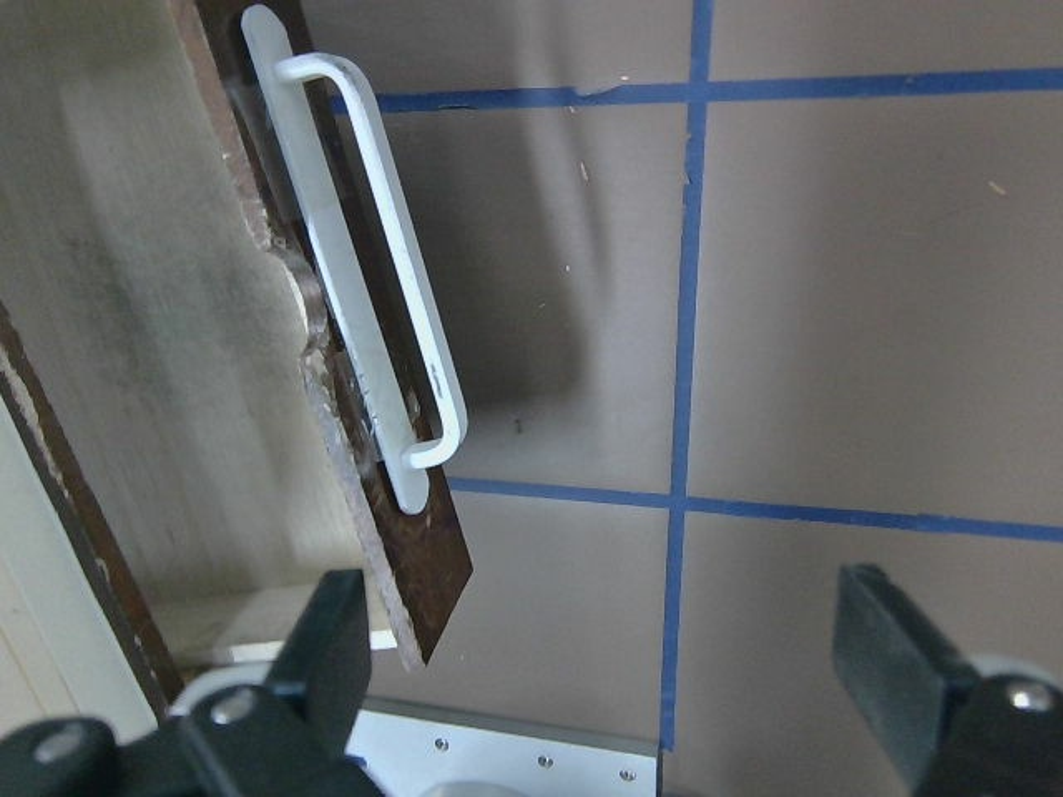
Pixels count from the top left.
Question: Please work out how wide the white handle seen at <283, 70> is.
A. 37 mm
B. 18 mm
Answer: A

Question: I'm curious how long the white handle seen at <283, 70> is.
A. 44 mm
B. 84 mm
C. 158 mm
Answer: C

